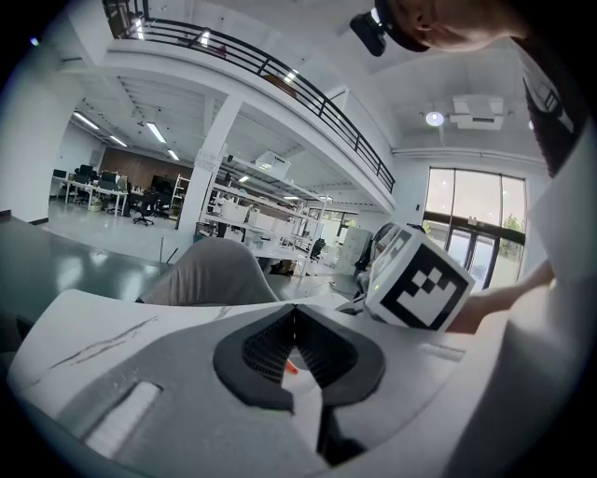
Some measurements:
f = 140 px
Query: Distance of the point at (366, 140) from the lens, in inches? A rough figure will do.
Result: The z-distance from the camera to the point at (366, 140) is 120 inches.
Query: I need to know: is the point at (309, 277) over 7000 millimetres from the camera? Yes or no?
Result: No.
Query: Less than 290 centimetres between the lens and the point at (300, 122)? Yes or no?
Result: Yes.
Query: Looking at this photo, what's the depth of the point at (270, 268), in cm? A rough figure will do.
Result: From the viewpoint of this photo, the point at (270, 268) is 260 centimetres away.
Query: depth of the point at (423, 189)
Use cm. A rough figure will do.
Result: The range from the camera to the point at (423, 189) is 365 centimetres.
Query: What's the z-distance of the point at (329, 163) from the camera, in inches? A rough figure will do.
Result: Seen from the camera, the point at (329, 163) lies at a depth of 104 inches.
